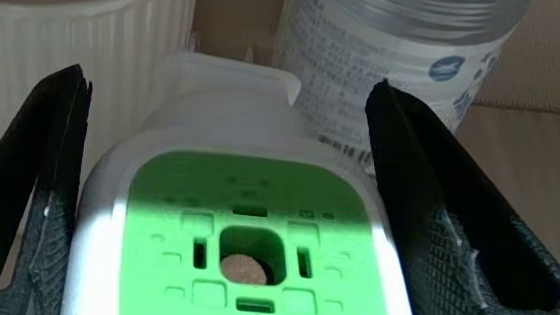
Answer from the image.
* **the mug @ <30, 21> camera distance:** 6 inches
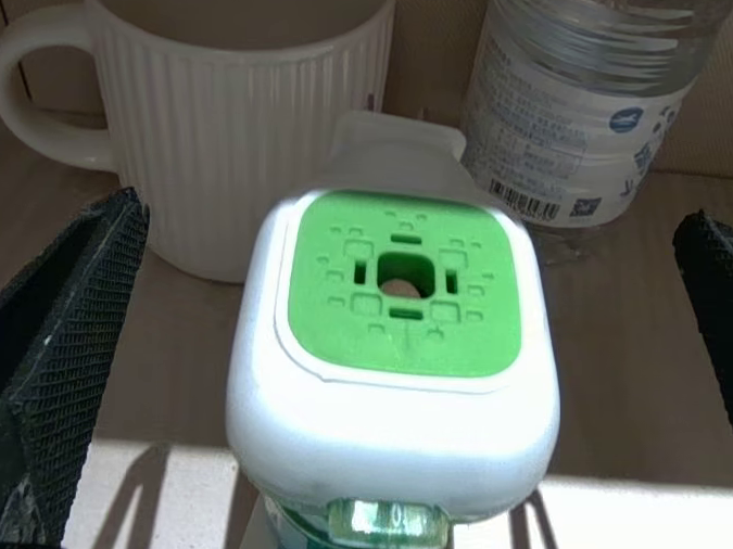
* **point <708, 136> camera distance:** 12 inches
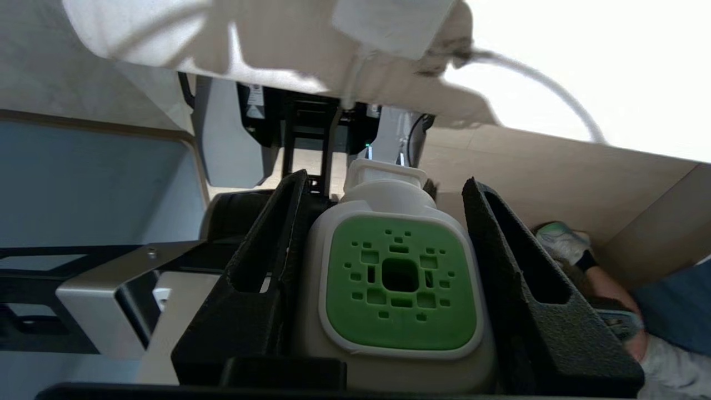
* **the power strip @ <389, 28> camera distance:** 7 inches
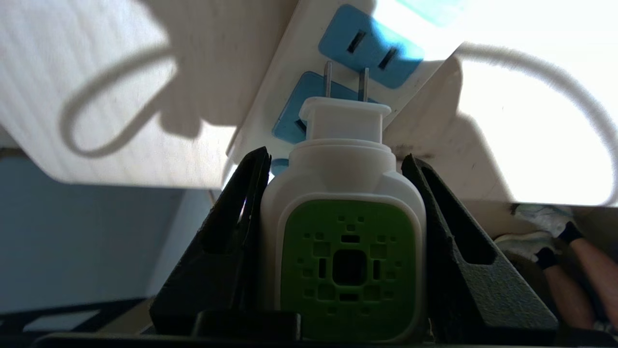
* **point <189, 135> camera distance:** 7 inches
